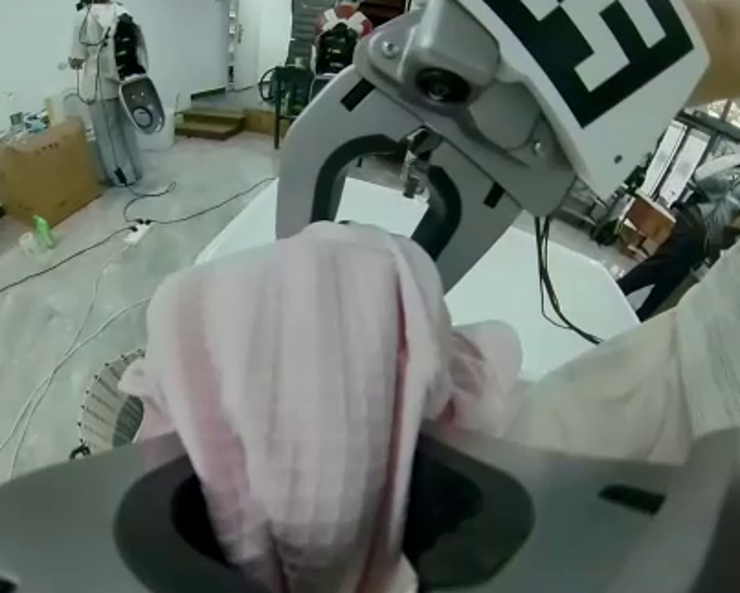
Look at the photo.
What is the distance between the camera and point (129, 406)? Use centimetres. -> around 55.4 centimetres
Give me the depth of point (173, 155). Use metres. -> around 2.112 metres
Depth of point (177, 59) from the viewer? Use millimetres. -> around 2234 millimetres
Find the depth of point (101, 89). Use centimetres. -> around 99.9 centimetres
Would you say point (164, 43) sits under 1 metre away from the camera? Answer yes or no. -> no
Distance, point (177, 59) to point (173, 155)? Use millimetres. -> around 1618 millimetres
